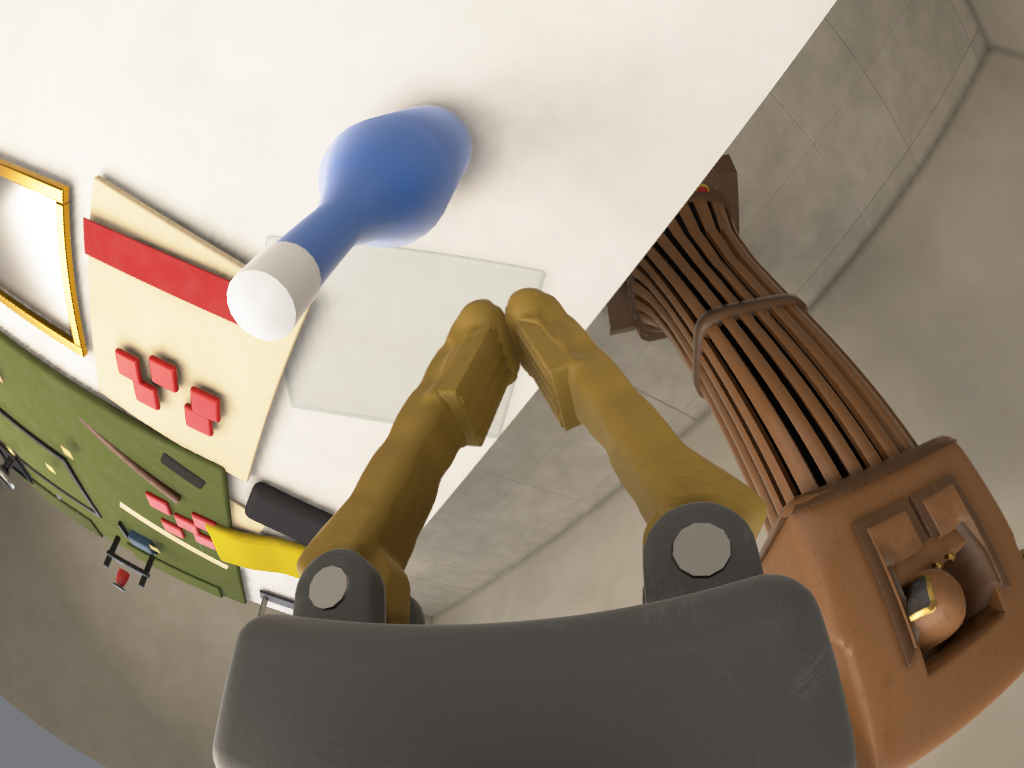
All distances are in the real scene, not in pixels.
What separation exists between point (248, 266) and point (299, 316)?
28mm

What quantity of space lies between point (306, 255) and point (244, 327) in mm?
38

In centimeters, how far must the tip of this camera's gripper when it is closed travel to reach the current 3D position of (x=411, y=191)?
15.8

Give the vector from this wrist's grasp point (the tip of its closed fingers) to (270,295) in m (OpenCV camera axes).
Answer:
(-0.086, -0.013, -0.010)

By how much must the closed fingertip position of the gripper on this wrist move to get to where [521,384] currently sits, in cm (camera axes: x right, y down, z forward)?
(1.5, 1.9, 49.6)

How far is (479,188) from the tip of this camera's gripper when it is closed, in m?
0.365

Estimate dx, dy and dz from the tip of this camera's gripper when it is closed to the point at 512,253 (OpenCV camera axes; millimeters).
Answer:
(0, -145, 353)

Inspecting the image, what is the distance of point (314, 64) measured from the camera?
31.4 cm

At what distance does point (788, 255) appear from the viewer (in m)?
1.215

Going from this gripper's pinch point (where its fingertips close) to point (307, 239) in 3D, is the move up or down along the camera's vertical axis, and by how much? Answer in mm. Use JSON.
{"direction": "up", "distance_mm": 43}

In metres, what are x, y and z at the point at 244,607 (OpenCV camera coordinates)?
(-2.442, 2.040, 2.728)

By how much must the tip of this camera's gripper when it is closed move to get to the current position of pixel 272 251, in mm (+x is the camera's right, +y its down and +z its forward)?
(-93, -33, -2)

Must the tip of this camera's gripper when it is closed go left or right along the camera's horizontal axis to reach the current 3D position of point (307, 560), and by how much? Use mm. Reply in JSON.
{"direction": "left", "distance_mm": 43}

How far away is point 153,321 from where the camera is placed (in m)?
0.495

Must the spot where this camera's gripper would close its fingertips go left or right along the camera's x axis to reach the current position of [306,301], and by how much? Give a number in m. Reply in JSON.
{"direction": "left", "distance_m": 0.081}

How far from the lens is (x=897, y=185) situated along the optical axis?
37.45 inches

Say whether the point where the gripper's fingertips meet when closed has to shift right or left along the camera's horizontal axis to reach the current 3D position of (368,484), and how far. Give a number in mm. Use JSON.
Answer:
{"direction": "left", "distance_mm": 32}

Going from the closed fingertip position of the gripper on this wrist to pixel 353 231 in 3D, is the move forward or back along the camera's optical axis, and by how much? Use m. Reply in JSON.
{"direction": "forward", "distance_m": 0.050}

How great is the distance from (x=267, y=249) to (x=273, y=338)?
36 millimetres

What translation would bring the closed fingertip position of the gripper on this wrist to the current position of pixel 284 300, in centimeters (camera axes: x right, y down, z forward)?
(-8.2, -1.2, -0.7)
